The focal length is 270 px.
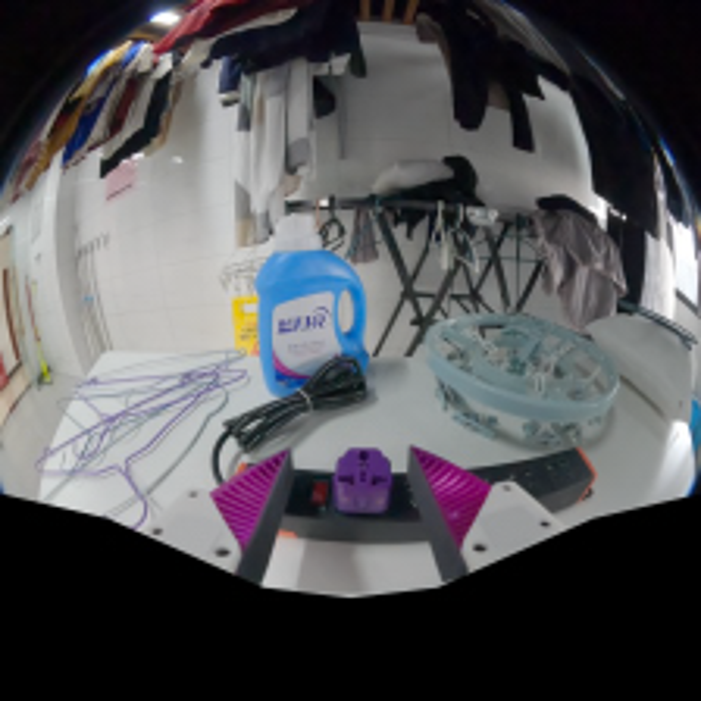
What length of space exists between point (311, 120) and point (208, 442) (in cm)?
88.7

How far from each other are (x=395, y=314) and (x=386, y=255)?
12.96 inches

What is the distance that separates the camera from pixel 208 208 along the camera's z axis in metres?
1.24

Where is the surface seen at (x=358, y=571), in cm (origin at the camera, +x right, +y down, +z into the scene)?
(0.6, 16.3, 15.0)

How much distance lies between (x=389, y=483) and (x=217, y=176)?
64.71 inches

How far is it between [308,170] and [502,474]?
854 millimetres

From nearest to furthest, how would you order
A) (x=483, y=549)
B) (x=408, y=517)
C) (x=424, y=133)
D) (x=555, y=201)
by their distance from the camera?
(x=483, y=549), (x=408, y=517), (x=555, y=201), (x=424, y=133)

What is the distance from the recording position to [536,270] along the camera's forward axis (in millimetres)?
902

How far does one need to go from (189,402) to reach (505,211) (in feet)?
5.63

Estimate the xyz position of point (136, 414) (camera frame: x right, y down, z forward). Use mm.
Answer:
(-312, 95, 295)

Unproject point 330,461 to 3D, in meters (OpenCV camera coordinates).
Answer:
(-0.021, 0.113, 0.259)

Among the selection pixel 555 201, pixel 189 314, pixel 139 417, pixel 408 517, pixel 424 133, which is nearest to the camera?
pixel 408 517

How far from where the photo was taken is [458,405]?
12.51 inches

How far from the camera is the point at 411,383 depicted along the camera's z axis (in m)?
0.39

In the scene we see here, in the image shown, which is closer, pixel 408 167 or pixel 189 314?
pixel 408 167

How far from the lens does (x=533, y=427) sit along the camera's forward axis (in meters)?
0.26

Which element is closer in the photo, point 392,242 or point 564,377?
point 564,377

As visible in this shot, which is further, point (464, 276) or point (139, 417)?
point (464, 276)

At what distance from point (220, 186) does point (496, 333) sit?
1.52 meters

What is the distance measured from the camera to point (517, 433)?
0.27 metres

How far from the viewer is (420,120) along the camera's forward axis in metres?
1.04

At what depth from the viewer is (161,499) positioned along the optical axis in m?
0.18

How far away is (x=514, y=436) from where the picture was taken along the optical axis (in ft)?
0.88
